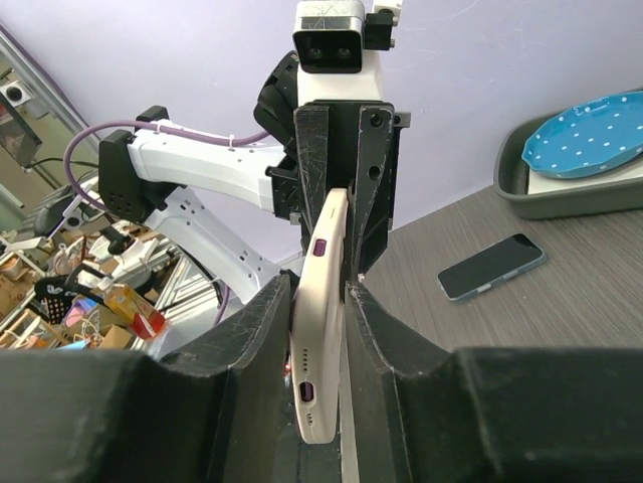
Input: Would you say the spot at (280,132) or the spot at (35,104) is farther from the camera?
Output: spot at (35,104)
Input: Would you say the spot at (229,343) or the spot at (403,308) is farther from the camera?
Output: spot at (403,308)
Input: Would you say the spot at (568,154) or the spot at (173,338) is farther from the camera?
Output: spot at (173,338)
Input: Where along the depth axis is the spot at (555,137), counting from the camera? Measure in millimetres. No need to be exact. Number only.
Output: 679
